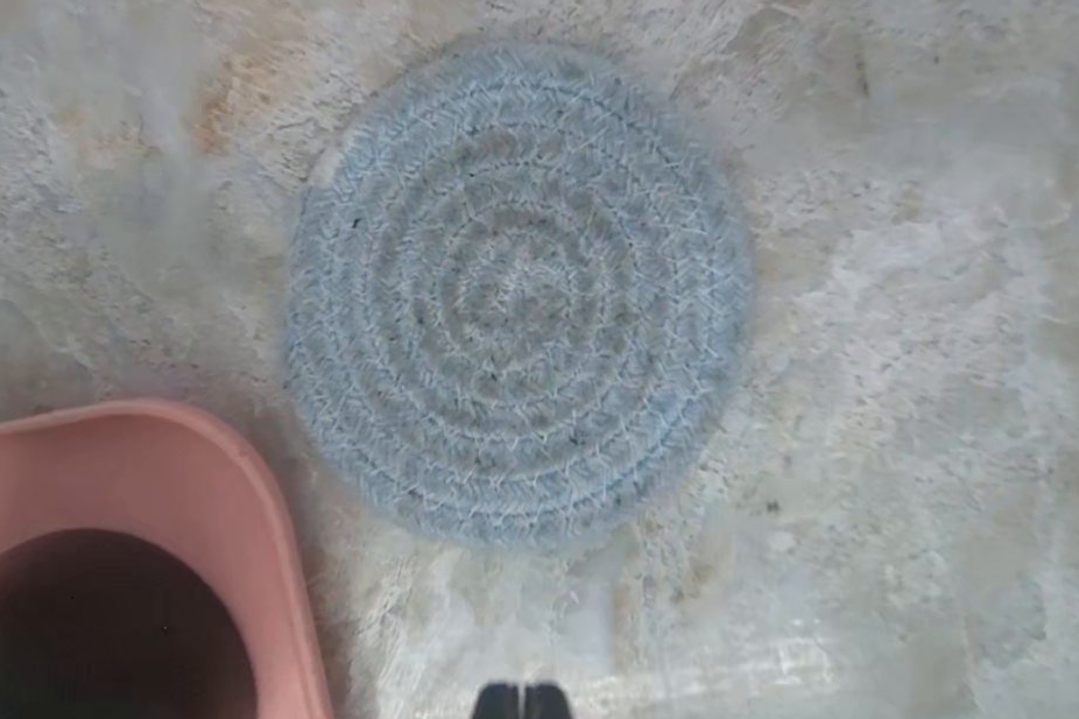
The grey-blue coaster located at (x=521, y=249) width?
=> 10.8 cm
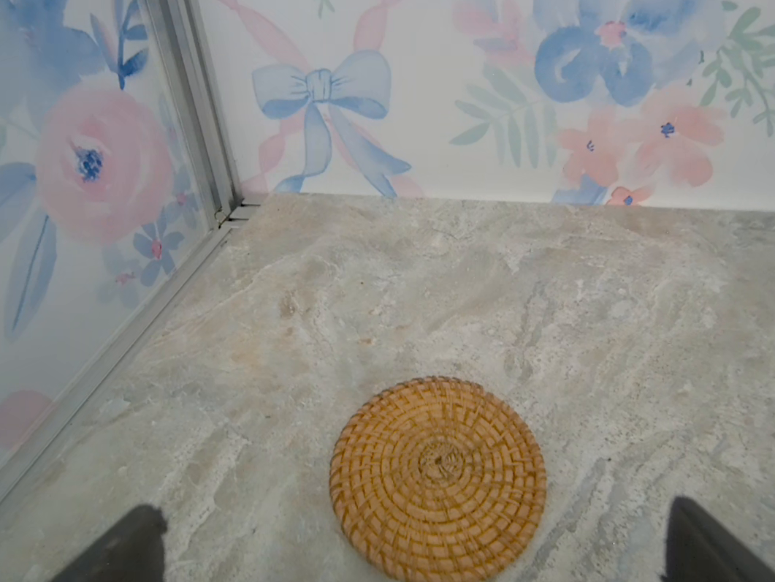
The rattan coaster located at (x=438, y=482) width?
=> 10.2 cm
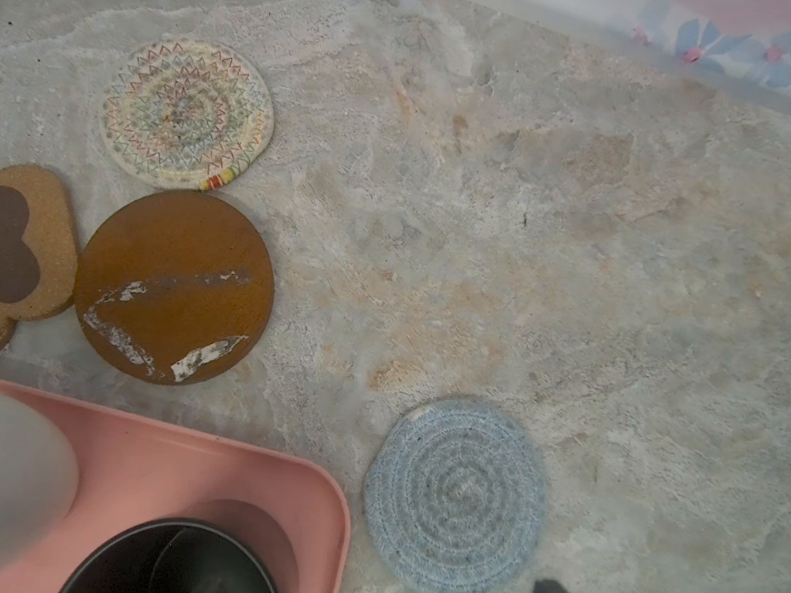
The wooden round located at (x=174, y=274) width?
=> 11.1 cm
